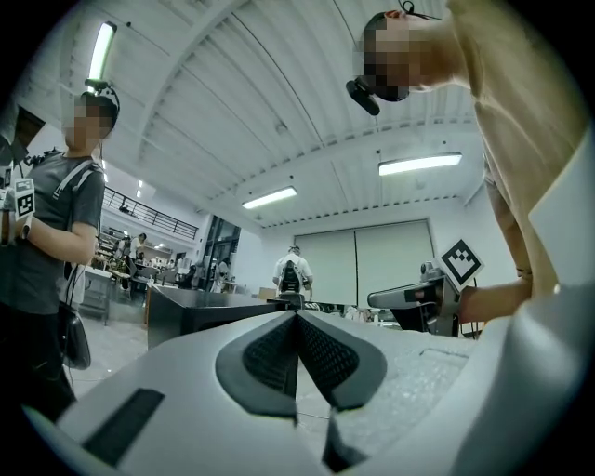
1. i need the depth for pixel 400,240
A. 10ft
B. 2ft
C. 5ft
A. 10ft
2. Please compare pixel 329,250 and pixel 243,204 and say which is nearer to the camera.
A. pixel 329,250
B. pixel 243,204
B. pixel 243,204
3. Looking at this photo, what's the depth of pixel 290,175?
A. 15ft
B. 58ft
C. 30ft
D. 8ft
D. 8ft
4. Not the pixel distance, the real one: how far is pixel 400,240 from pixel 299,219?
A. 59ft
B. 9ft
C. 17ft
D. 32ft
B. 9ft
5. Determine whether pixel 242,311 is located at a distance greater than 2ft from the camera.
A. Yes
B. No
B. No
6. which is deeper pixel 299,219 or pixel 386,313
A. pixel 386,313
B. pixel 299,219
B. pixel 299,219
